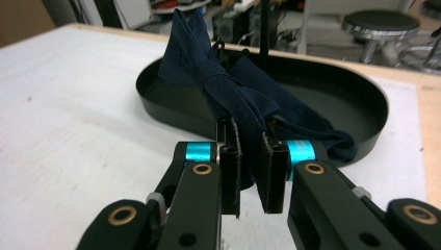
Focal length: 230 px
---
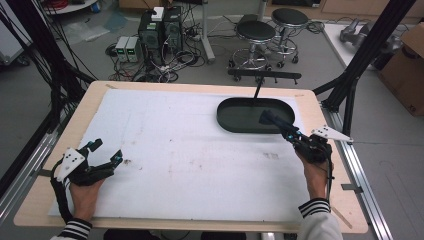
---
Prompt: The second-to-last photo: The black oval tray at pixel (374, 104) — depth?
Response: approx. 0.246 m

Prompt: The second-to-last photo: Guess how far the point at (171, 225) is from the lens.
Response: approx. 0.049 m

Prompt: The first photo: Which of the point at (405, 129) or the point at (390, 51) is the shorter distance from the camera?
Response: the point at (405, 129)

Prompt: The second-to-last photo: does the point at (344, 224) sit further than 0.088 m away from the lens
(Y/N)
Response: N

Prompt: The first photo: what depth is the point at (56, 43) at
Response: approx. 0.529 m

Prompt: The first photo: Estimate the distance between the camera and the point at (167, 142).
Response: approx. 0.248 m

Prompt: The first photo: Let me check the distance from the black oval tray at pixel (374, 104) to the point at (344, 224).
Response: approx. 0.246 m

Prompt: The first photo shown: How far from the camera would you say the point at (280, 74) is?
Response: approx. 0.321 m

